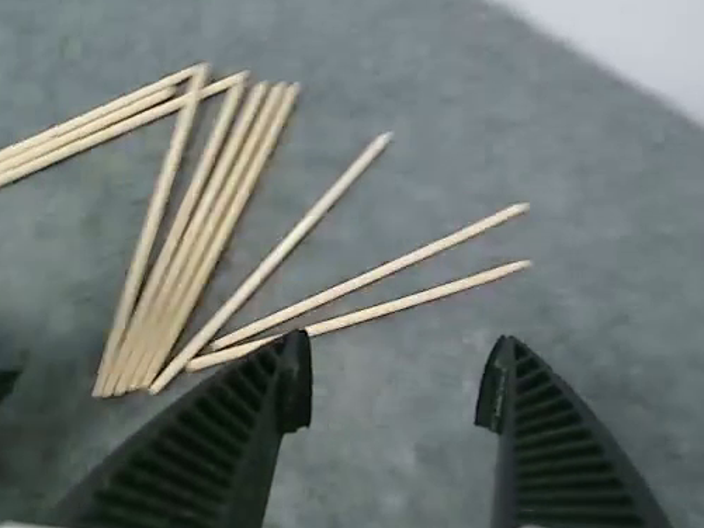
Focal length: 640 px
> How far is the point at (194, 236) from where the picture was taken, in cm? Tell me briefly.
Looking through the camera, the point at (194, 236) is about 33.9 centimetres away.
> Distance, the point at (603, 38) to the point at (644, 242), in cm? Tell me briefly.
A string stretched from the point at (603, 38) to the point at (644, 242) would measure 13.7 centimetres.
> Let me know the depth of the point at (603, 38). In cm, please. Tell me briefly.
Looking through the camera, the point at (603, 38) is about 40.5 centimetres away.
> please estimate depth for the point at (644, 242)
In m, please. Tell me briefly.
The point at (644, 242) appears at a camera distance of 0.365 metres.
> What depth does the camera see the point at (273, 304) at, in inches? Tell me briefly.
Looking through the camera, the point at (273, 304) is about 13.2 inches away.
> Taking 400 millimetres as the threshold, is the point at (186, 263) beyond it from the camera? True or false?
false
